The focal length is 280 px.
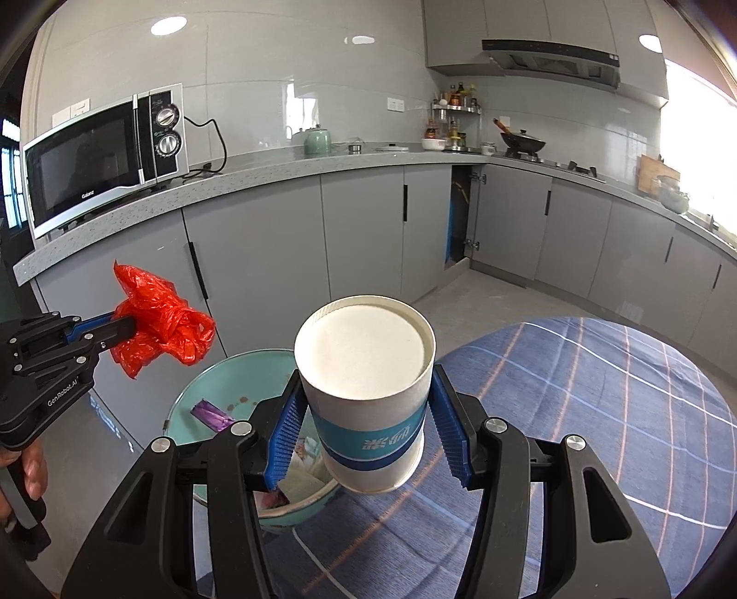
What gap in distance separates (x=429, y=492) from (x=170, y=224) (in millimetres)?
655

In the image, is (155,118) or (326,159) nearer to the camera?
(155,118)

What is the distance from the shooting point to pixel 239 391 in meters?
0.36

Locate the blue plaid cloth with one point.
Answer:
(599, 415)

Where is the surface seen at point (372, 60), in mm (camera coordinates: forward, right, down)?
(1282, 55, -1488)

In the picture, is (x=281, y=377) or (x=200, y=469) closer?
(x=200, y=469)

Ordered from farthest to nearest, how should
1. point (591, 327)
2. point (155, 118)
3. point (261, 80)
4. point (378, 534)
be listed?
1. point (261, 80)
2. point (155, 118)
3. point (591, 327)
4. point (378, 534)

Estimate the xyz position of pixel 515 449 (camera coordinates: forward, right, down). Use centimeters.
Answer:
(6.3, 4.2, 4.1)

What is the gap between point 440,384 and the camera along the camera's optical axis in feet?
0.34

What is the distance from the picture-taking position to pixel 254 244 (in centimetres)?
68.7

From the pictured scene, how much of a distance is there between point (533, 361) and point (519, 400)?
0.224ft

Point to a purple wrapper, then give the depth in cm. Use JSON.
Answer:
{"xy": [212, 414], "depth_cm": 28.1}

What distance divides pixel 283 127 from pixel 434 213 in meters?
0.84

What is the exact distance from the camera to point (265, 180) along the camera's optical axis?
0.61 meters

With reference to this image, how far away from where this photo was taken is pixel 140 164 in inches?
17.93

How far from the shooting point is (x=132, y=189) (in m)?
0.48

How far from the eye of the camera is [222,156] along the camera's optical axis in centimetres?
100.1

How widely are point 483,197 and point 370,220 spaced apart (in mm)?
1039

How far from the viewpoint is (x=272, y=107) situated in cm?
105.0
